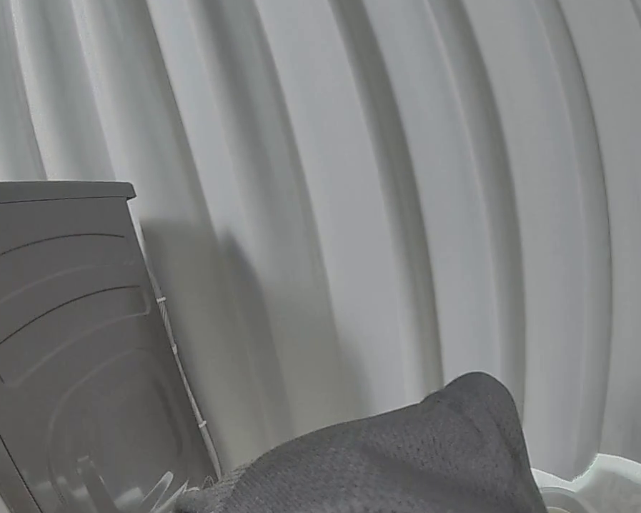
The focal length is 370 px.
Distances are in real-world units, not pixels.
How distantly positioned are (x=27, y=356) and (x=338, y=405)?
25.24 inches

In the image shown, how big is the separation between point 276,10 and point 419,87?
0.314m

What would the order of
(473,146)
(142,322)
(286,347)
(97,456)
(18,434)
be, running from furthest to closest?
(286,347)
(473,146)
(142,322)
(97,456)
(18,434)

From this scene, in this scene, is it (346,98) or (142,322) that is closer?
(142,322)

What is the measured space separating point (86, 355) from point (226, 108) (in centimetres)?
50.2

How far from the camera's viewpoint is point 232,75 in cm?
68.0

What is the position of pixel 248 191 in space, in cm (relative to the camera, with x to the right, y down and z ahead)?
(-13.1, -12.3, 68.8)

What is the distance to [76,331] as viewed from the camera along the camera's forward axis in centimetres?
38.9

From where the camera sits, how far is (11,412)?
0.263m

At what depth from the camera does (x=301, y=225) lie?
0.751 metres

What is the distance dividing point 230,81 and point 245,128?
0.316 feet

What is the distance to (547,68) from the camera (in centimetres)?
62.3

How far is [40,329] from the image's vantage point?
333 millimetres

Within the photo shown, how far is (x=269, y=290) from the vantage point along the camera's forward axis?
706 mm

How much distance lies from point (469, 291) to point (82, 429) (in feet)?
2.234

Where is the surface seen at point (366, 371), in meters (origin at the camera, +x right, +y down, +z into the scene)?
(0.102, 0.239, 0.771)

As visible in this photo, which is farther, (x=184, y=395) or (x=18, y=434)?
(x=184, y=395)

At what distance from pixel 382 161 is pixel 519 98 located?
301mm

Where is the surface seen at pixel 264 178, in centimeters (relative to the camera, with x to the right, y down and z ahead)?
(-10.3, -15.1, 70.9)

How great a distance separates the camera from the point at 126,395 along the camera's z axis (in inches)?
17.47

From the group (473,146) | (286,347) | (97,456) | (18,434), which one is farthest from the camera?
(286,347)

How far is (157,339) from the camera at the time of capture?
56.0cm

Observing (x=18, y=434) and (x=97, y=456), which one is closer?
(x=18, y=434)
